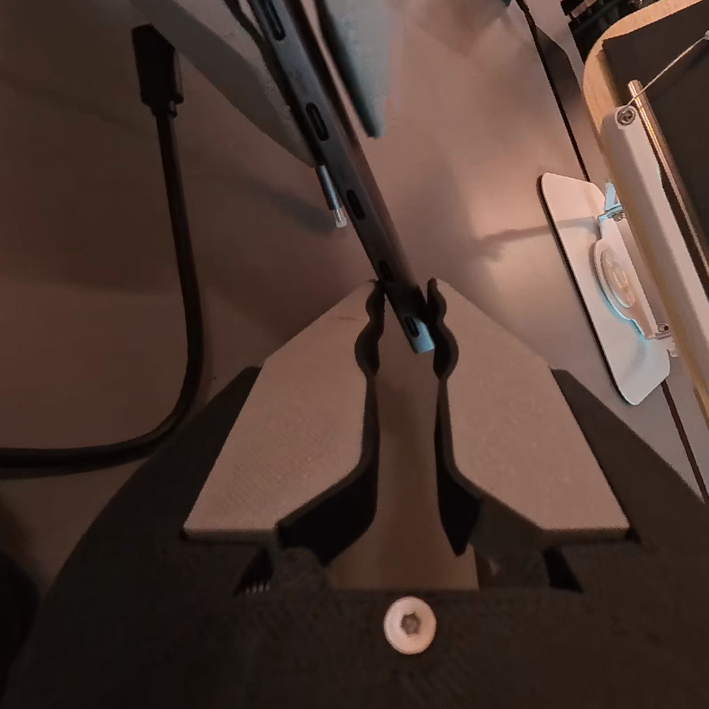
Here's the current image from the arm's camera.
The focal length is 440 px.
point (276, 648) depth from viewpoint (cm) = 5
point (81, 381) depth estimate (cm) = 14
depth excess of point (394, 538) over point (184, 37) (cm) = 9
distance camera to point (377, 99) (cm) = 10
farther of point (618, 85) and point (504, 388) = point (618, 85)
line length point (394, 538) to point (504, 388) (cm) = 12
